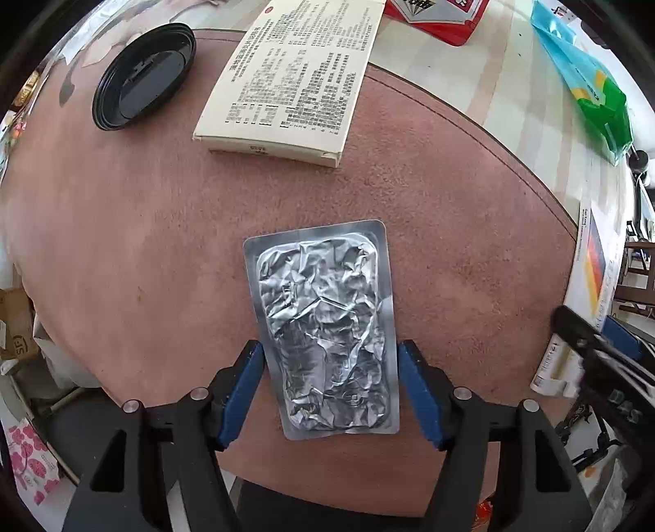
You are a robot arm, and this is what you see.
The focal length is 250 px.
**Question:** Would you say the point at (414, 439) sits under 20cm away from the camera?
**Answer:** Yep.

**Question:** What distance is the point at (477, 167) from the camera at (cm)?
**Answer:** I'd say 8.8cm.

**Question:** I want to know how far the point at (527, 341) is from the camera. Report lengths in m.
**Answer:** I'd estimate 0.094m.

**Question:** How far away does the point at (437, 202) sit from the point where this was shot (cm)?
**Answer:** The depth is 9.0cm.

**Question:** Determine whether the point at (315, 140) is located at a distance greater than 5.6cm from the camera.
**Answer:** Yep.

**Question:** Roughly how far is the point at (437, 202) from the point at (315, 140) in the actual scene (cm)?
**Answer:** Best guess: 5.2cm.

